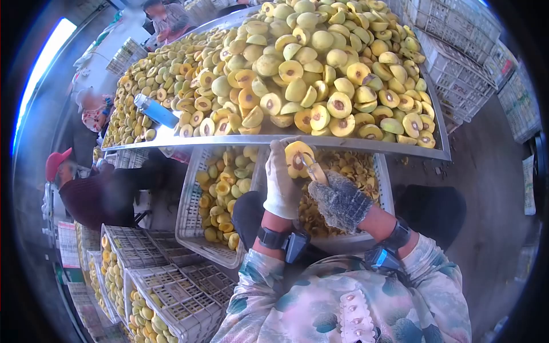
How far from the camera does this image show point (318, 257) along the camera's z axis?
410mm

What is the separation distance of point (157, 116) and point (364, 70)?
0.74 meters

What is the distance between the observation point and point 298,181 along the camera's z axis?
31.4 cm

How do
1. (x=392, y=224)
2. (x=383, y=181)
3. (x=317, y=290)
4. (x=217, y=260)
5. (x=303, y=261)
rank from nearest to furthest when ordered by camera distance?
(x=392, y=224), (x=317, y=290), (x=303, y=261), (x=383, y=181), (x=217, y=260)

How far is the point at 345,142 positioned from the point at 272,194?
0.704 ft

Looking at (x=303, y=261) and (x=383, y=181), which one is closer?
(x=303, y=261)

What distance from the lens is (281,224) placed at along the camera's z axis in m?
0.31

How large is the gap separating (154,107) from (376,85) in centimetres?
77.0

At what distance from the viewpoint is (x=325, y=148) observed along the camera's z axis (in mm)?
721

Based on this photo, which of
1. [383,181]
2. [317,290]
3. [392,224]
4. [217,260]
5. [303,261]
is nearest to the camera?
[392,224]

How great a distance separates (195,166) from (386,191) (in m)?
0.79

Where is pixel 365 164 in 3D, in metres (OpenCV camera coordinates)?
(0.327, -0.049, 0.616)

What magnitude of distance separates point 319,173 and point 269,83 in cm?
37.0

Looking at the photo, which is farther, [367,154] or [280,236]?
[367,154]

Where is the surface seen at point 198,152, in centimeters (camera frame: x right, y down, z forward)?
(-38.3, -11.6, 76.0)

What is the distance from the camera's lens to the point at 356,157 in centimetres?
64.1

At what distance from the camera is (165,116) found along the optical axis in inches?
22.91

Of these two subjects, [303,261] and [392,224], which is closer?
[392,224]

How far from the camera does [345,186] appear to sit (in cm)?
26.1

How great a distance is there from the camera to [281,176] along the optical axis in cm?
28.6

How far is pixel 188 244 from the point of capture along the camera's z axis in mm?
649

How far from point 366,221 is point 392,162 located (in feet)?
2.15

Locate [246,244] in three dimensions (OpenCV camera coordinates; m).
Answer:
(-0.086, 0.171, 0.418)
